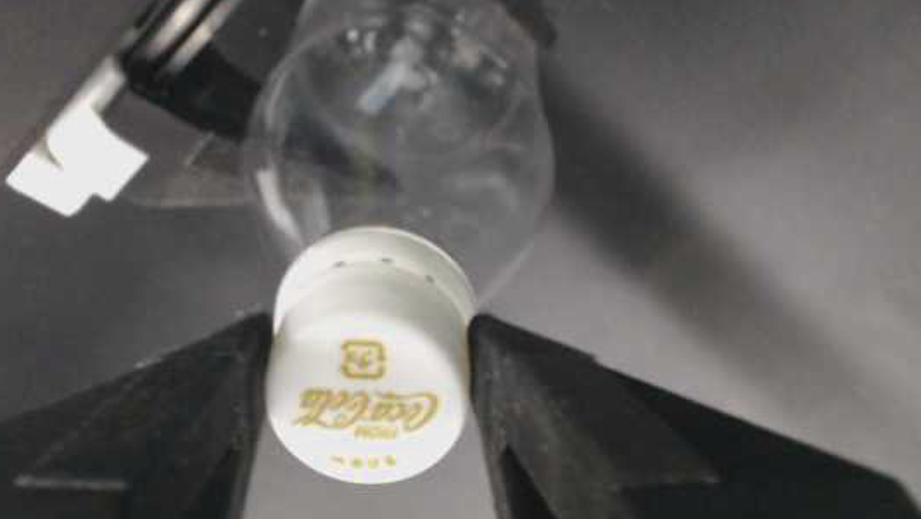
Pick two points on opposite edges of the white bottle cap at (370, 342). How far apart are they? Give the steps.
True span ≈ 4.0 cm
Edge pixels: (363, 481), (377, 227)
Span in pixels = √((377 - 363)² + (481 - 227)²) = 254 px
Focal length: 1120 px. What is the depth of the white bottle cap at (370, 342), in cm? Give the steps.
Distance from the camera = focal length × true span / span in pixels = 1120 × 4.0 / 254 = 17.6 cm
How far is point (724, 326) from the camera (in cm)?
38.5
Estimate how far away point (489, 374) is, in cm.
14.4
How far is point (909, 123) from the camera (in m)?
0.344
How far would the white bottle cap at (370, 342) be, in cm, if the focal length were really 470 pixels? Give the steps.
Distance from the camera = focal length × true span / span in pixels = 470 × 4.0 / 254 = 7.4 cm
